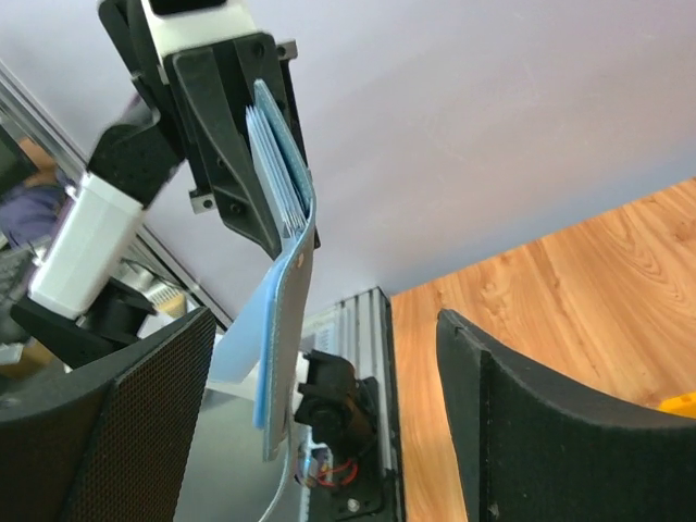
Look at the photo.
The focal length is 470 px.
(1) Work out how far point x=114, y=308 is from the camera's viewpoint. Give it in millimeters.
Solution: approx. 497 mm
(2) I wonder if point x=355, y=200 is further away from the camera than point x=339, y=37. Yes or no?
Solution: yes
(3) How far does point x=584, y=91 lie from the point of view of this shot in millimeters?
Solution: approx. 657 mm
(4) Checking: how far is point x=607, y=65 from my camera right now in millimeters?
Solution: approx. 636 mm
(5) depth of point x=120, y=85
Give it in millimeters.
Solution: approx. 657 mm
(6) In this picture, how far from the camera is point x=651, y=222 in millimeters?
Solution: approx. 662 mm
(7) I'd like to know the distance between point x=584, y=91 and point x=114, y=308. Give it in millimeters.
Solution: approx. 670 mm
